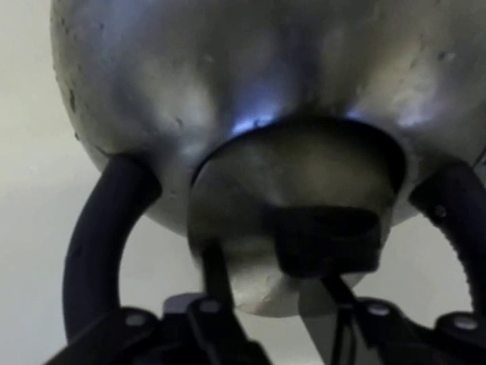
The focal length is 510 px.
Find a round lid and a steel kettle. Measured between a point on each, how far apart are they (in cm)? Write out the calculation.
Round lid: pixel (239, 191), depth ≈ 13.7 cm
Steel kettle: pixel (302, 52), depth ≈ 12.0 cm
Difference in the image plane ≈ 3.4 cm
Depth difference = 13.7 - 12.0 = 1.7 cm
Straight-line distance = √(difference in the image plane² + depth difference²) = √(3.4² + 1.7²) = 3.8 cm
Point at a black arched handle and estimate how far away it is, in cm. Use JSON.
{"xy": [98, 254], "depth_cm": 14.1}
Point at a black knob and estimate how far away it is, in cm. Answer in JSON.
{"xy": [330, 242], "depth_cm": 12.9}
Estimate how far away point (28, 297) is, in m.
0.347
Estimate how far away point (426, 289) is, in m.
0.303
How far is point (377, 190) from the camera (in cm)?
13.6
